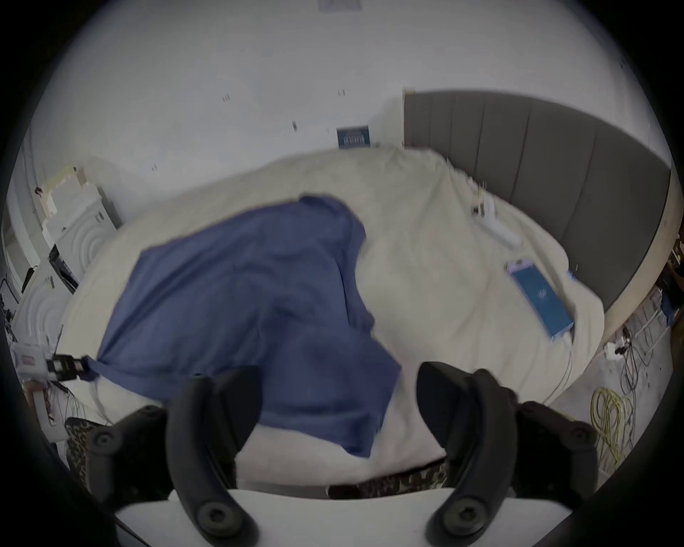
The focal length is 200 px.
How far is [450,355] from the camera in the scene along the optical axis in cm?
20.0

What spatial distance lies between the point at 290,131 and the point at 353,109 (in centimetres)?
35.9

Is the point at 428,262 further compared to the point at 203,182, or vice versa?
the point at 203,182

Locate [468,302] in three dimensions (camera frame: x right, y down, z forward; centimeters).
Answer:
(17.2, 3.9, 24.0)

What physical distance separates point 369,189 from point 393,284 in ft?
1.003

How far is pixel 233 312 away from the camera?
0.861 feet

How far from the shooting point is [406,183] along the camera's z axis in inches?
19.10

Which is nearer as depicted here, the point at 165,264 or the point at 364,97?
the point at 165,264

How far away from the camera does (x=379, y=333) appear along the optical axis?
0.234 m

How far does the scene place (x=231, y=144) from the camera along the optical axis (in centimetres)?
87.8

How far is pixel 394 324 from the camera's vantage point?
23.8 centimetres

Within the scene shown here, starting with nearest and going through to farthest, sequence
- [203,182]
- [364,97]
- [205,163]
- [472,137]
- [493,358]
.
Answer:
[493,358], [472,137], [364,97], [205,163], [203,182]

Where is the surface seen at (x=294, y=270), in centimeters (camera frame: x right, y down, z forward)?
(-7.4, -0.6, 30.7)

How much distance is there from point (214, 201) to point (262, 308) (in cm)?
60.0

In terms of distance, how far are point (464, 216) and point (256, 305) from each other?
0.420 metres

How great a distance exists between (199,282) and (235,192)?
48.3 centimetres

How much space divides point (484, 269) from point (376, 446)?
0.290 m

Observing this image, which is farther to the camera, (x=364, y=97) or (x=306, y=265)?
(x=364, y=97)

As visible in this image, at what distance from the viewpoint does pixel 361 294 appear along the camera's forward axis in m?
0.276

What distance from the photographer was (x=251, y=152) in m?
0.939

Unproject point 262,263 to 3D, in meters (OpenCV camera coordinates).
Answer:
(-0.135, -0.018, 0.325)

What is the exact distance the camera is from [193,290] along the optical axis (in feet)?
1.005

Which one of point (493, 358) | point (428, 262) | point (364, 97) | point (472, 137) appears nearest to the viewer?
point (493, 358)
